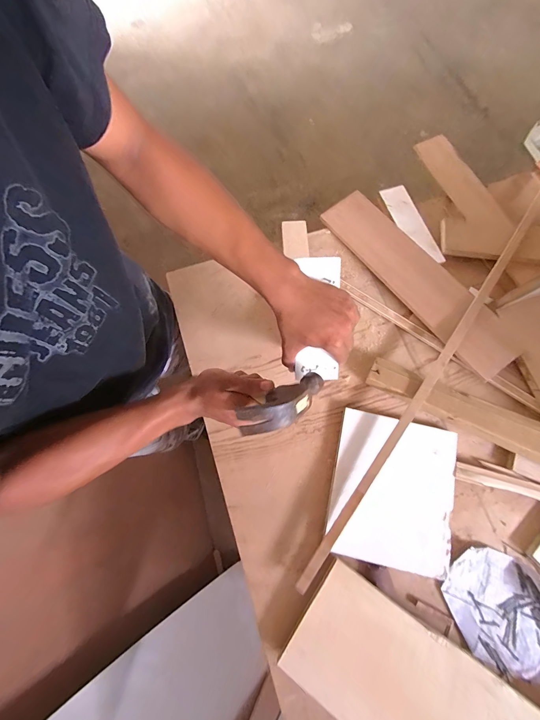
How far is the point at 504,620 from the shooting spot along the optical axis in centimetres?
48.3

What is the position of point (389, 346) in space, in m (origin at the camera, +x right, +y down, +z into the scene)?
(0.241, -0.027, 0.613)

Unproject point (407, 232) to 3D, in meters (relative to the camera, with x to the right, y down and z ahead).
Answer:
(0.301, -0.278, 0.663)

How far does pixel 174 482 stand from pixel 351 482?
972 mm

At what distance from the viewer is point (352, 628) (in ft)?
1.496

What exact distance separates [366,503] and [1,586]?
1001mm

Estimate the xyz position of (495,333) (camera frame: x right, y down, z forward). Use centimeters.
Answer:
(44.3, -5.2, 59.6)

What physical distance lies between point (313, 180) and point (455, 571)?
187.6cm

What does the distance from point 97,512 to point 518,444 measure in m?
1.238

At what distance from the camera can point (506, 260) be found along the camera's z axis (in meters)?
0.635

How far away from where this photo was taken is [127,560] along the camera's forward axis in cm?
100.2

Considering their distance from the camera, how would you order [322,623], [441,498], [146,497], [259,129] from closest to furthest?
1. [322,623]
2. [441,498]
3. [146,497]
4. [259,129]

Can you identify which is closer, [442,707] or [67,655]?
[442,707]

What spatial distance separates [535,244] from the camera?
68.1 cm

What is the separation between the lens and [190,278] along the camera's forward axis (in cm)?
64.8

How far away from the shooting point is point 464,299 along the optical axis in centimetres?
60.1

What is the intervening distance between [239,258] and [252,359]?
27.1 cm

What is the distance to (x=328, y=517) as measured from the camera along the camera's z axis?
508 millimetres

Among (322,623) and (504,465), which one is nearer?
(322,623)

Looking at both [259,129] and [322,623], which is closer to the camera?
[322,623]

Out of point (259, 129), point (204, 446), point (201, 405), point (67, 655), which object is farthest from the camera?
point (259, 129)

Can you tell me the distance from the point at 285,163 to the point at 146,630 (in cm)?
227.2

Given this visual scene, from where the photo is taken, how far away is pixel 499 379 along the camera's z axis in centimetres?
58.2
